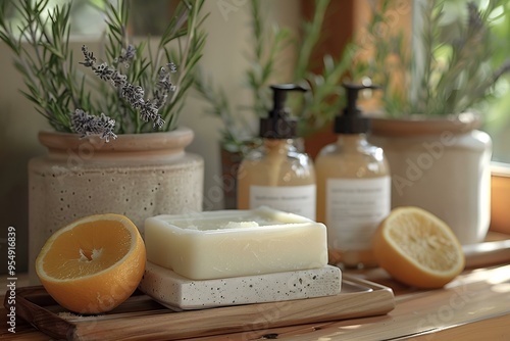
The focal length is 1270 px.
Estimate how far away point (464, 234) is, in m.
1.150
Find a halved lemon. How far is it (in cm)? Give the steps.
Pixel: (93, 263)
Endpoints: (45, 287), (141, 239)
Apparent span = √((141 − 45)² + (287 − 239)²) = 107 px
True span ≈ 7.4 cm
Distance = focal length × true span / apparent span = 1270 × 7.4 / 107 = 87.8 cm
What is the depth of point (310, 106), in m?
1.190
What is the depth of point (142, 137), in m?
0.957
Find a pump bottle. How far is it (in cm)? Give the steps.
Pixel: (352, 188)
Endpoints: (352, 86), (352, 265)
Apparent span = 265 − 86 = 179 px
True span ≈ 15.2 cm
Distance = focal length × true span / apparent span = 1270 × 15.2 / 179 = 107.8 cm
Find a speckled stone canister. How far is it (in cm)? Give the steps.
Pixel: (110, 181)
Endpoints: (29, 197), (202, 162)
Apparent span = √((202 − 29)² + (197 − 162)²) = 177 px
True span ≈ 13.3 cm
Distance = focal length × true span / apparent span = 1270 × 13.3 / 177 = 95.4 cm
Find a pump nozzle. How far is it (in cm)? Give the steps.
Pixel: (279, 114)
Endpoints: (274, 138), (288, 84)
Apparent span = √((288 − 274)² + (138 − 84)²) = 56 px
True span ≈ 4.5 cm
Distance = focal length × true span / apparent span = 1270 × 4.5 / 56 = 102.1 cm
